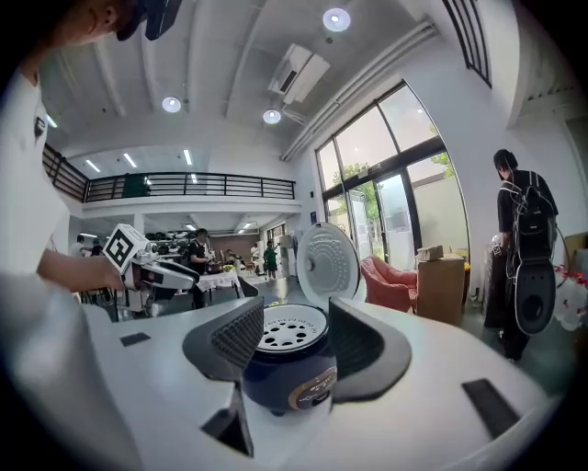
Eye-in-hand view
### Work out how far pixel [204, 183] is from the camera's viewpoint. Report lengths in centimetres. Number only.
368

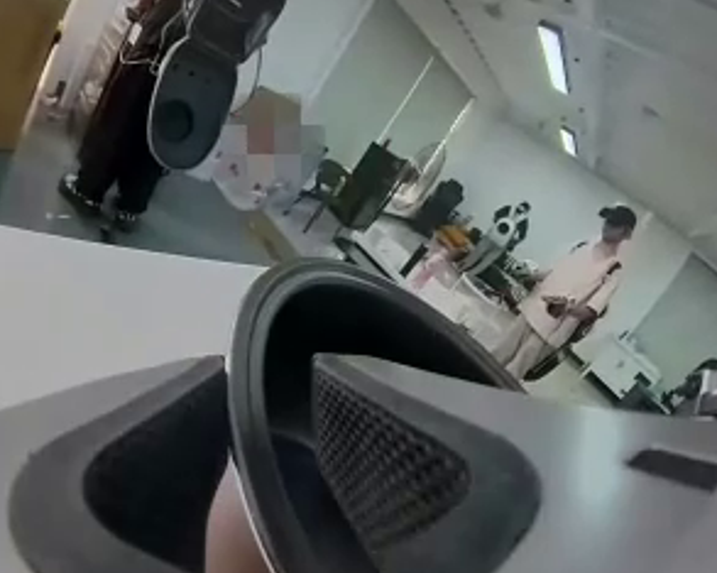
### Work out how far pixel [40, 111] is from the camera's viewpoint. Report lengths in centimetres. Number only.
152

